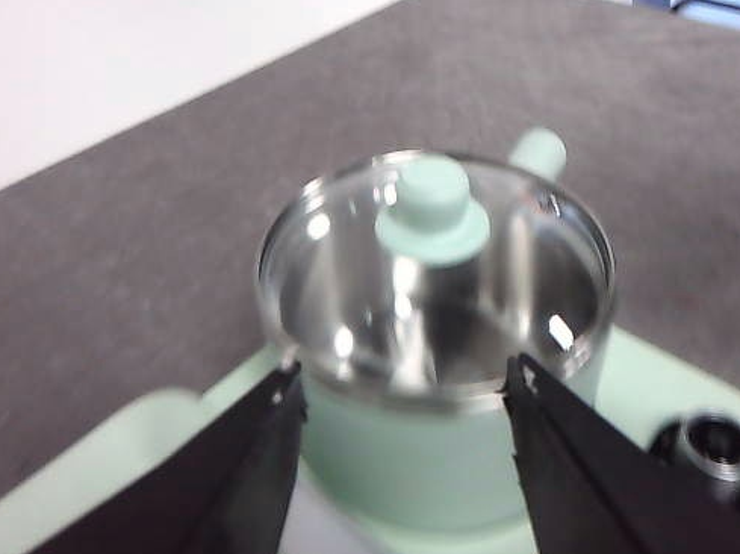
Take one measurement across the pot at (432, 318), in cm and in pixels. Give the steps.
Actual span ≈ 18.1 cm
Opposite edges: (398, 152), (503, 520)
Span in pixels = √((503 - 398)² + (520 - 152)²) = 383 px
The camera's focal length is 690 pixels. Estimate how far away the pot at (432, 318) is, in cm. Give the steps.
Distance from the camera = focal length × actual span / span in pixels = 690 × 18.1 / 383 = 32.6 cm
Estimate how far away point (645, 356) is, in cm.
37.5
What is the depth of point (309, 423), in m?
0.29
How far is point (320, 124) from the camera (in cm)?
69.0
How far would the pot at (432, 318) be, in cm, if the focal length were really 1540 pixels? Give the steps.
Distance from the camera = focal length × actual span / span in pixels = 1540 × 18.1 / 383 = 72.8 cm
